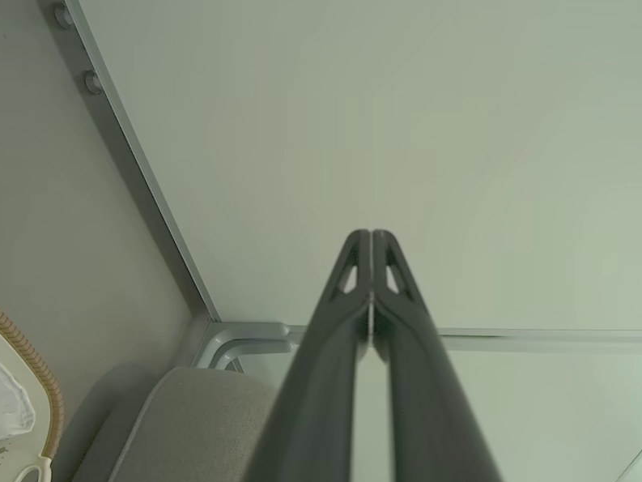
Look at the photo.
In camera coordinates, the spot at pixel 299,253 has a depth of 0.745 m.
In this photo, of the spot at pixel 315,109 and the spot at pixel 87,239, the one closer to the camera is the spot at pixel 315,109.
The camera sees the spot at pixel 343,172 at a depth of 0.619 m.
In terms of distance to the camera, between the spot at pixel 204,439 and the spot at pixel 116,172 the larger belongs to the spot at pixel 116,172.
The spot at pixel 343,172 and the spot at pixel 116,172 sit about 0.402 m from each other.
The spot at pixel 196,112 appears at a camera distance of 0.592 m.
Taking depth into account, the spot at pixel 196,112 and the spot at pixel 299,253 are 0.300 m apart.
